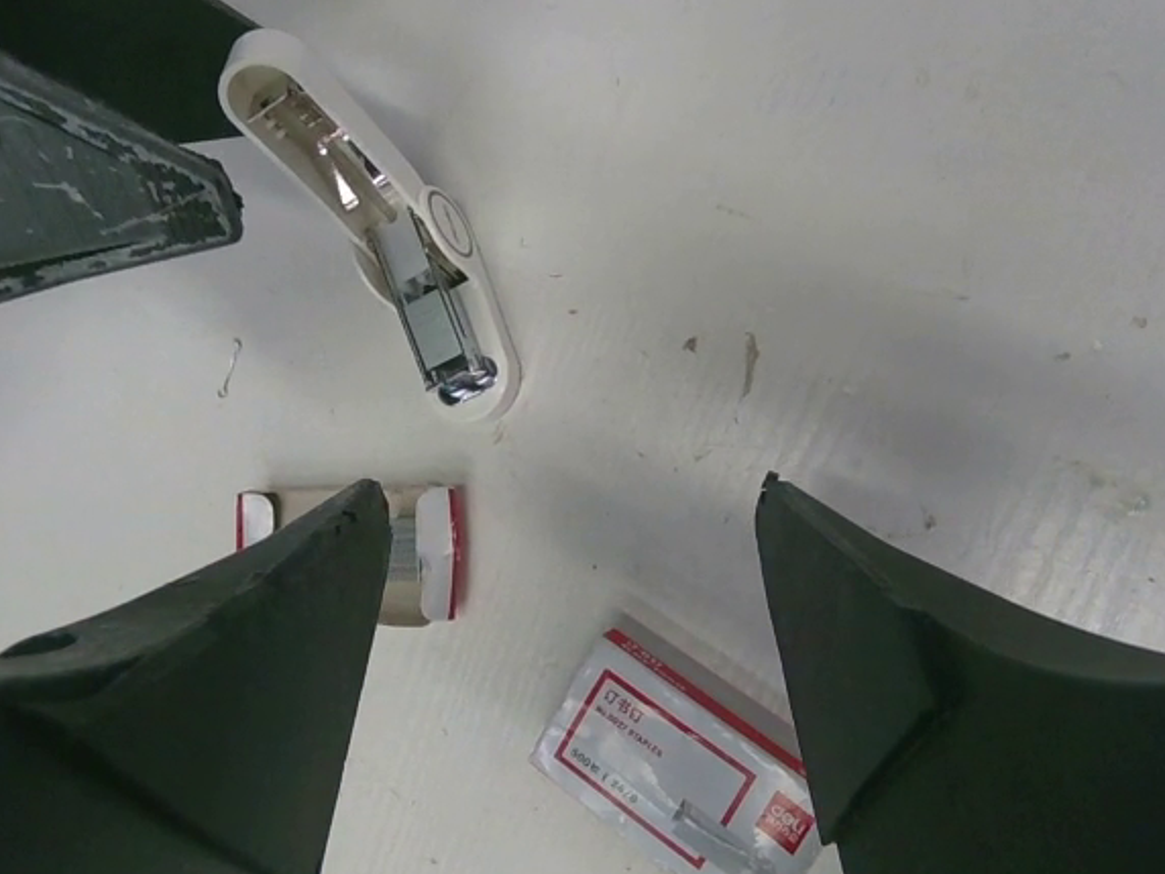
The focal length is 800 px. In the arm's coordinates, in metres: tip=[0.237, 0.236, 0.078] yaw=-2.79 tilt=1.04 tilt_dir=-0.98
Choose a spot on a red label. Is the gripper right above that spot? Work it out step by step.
Red label: at (785, 822)
Where the gripper would land: (666, 498)
Error right in the image ≈ 0.031 m
Error up in the image ≈ -0.073 m
Image right, in the arm's axes = (cos(yaw), sin(yaw)) = (cos(-2.79), sin(-2.79)) = (-0.939, -0.344)
Image up, in the arm's axes = (-sin(yaw), cos(yaw)) = (0.344, -0.939)
Move = error right · image right + error up · image up = 0.031 · (-0.939, -0.344) + (-0.073) · (0.344, -0.939) = (-0.054, 0.058) m
New position = tip + move = (0.237, 0.236) + (-0.054, 0.058) = (0.183, 0.294) m
Distance to move = √((-0.054)² + 0.058²) = 0.079 m
Lined up (within 0.02 m)? 0.079 ≥ 0.02, so no
